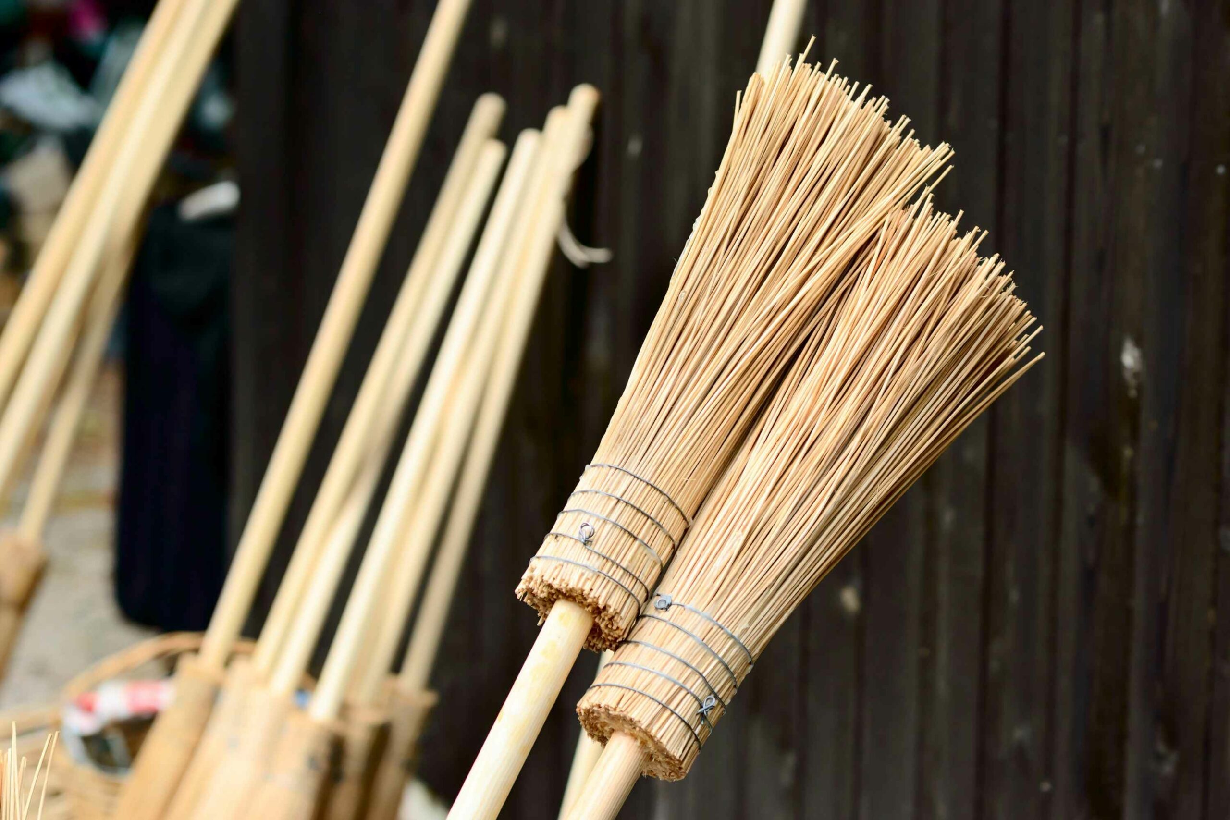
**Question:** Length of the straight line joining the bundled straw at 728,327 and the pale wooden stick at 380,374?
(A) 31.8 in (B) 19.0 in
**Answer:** B

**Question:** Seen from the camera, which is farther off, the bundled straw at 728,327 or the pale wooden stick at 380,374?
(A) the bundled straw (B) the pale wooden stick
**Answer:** B

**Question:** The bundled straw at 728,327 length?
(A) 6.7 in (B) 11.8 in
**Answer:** B

